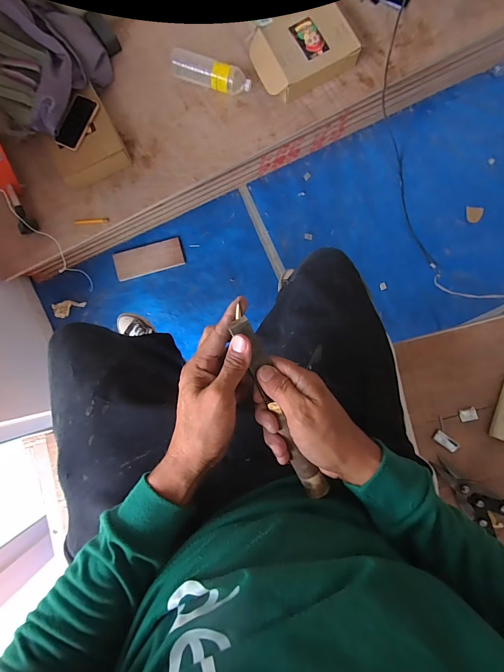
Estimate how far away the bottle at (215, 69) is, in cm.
105.9
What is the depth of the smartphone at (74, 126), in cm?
98.5
